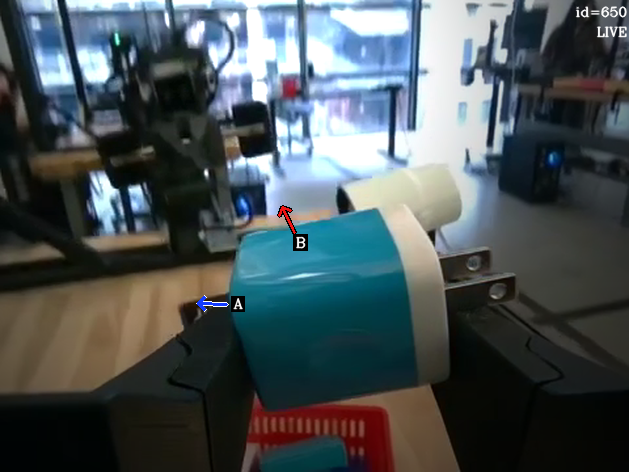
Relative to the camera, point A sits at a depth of 0.50m.
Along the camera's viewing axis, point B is 3.00m out.
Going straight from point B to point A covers 2.52m.
